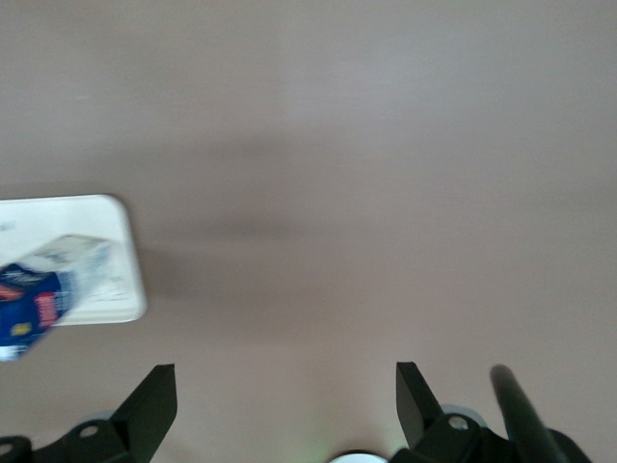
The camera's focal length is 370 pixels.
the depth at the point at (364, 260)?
0.601m

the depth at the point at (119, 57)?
0.513m

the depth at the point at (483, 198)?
0.563m

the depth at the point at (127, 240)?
0.595m

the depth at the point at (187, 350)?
0.667m

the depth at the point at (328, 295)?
0.623m

